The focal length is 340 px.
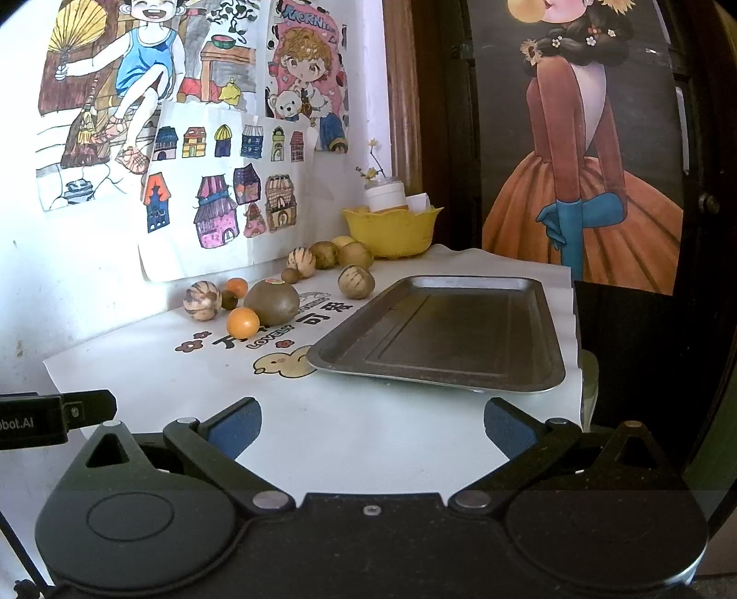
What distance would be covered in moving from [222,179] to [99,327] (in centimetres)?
28.3

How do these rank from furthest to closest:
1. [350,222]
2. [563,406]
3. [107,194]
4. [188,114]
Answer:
[350,222], [188,114], [107,194], [563,406]

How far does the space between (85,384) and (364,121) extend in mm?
801

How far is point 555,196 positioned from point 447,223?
1.069 feet

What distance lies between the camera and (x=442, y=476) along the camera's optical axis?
6.54 inches

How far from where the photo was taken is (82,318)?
0.32 metres

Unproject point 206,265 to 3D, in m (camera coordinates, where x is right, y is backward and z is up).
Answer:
(-0.247, -0.465, 0.076)

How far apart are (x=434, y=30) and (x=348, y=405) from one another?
1053 millimetres

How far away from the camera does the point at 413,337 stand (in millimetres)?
339

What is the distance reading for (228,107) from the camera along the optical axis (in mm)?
440

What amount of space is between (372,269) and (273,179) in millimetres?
245

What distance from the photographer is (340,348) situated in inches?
12.27

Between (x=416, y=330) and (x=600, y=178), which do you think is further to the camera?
(x=600, y=178)

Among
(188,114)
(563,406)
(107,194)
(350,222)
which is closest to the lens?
(563,406)

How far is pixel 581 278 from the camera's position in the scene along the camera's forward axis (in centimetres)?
82.8

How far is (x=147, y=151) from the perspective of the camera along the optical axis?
1.153 ft

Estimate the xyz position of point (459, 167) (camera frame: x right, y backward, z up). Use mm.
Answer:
(251, -906, 431)

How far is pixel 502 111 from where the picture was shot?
2.560 ft

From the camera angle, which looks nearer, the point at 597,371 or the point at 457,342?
the point at 457,342

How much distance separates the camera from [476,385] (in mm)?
221

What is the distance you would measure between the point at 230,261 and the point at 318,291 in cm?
15.2

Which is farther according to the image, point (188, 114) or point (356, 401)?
point (188, 114)

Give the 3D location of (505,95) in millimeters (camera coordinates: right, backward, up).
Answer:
(368, -759, 612)
